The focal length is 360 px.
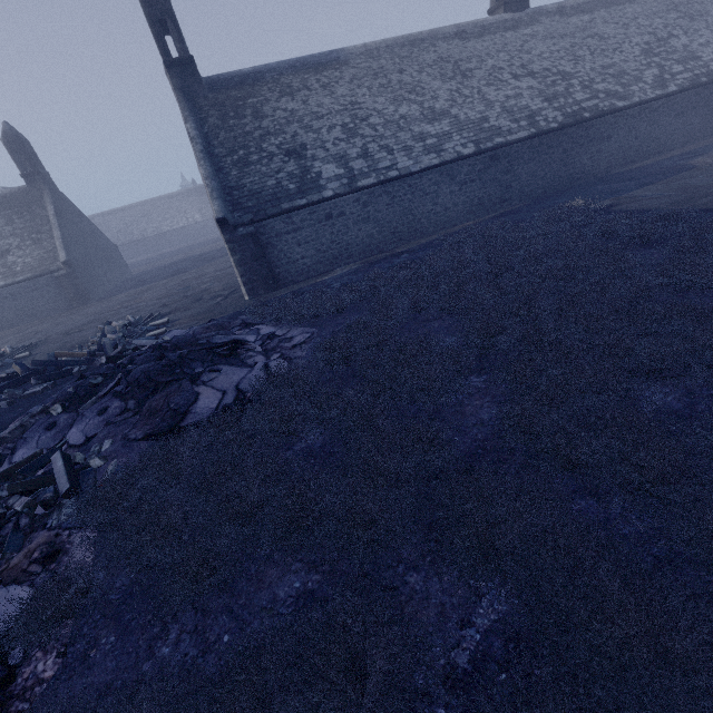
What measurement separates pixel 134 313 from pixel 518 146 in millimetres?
20801

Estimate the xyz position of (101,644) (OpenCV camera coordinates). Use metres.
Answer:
(-2.56, 2.90, 3.59)

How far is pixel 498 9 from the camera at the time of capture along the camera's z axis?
20703 millimetres

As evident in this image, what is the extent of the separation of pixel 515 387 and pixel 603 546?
8.08 feet

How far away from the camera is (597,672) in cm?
227

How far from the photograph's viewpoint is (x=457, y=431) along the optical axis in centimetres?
494

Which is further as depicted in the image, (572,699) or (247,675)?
(247,675)

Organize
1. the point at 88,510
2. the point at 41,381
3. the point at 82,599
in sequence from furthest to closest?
the point at 41,381 → the point at 88,510 → the point at 82,599

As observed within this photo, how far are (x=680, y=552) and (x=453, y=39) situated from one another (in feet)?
83.6

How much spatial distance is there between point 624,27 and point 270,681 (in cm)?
3248

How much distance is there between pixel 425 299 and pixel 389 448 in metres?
5.34

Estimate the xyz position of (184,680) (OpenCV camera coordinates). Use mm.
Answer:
(-1457, 2739, 3018)

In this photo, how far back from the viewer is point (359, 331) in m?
7.85

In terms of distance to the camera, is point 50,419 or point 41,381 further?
point 41,381

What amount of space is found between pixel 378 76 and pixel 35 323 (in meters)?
27.3

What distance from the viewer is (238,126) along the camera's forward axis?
15.8 m

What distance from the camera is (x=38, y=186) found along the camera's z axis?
27.8 m

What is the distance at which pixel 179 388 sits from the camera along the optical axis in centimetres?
746

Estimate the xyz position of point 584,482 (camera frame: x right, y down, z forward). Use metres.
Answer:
(2.42, 1.34, 3.78)

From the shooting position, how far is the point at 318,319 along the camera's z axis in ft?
34.5

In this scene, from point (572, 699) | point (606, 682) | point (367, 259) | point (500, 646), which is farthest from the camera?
point (367, 259)

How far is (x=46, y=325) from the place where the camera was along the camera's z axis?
22750mm

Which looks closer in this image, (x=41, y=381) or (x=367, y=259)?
(x=41, y=381)
